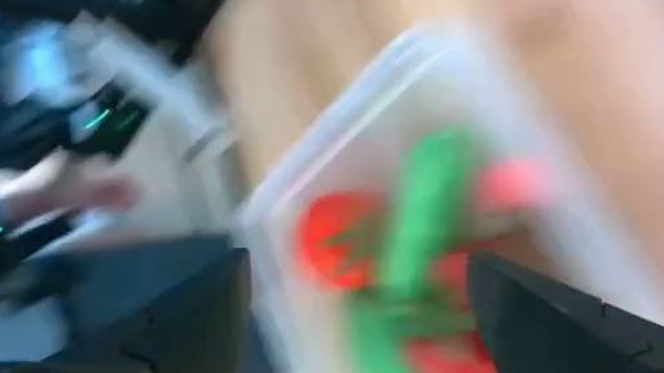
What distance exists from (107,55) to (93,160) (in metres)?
0.245

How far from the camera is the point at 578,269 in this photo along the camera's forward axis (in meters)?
0.188

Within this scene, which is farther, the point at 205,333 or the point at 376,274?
the point at 376,274

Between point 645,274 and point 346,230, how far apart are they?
13.0 centimetres

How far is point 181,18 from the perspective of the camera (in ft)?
1.222

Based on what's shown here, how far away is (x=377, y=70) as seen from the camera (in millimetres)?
222

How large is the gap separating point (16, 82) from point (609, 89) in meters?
0.551

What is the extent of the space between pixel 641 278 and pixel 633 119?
0.207 feet

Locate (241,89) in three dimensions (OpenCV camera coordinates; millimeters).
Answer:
(-76, -81, 369)

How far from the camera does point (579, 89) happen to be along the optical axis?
0.184 meters

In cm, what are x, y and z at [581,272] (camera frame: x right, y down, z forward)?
(10.8, 3.7, 18.7)

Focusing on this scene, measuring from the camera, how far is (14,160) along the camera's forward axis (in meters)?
0.482

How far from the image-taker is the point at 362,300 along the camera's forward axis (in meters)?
0.228

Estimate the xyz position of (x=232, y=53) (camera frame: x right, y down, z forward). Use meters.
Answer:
(-0.086, -0.115, 0.378)

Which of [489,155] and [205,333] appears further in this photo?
[489,155]

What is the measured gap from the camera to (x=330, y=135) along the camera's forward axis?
258mm

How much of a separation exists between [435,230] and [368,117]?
0.291 ft

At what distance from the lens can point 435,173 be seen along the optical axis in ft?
0.657

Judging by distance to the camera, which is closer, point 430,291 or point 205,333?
point 205,333

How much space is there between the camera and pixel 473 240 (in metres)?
0.219

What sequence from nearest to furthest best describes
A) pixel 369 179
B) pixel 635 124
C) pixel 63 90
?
pixel 635 124 → pixel 369 179 → pixel 63 90

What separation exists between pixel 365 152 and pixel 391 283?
0.296 feet

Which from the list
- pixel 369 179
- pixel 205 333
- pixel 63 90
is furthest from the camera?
pixel 63 90
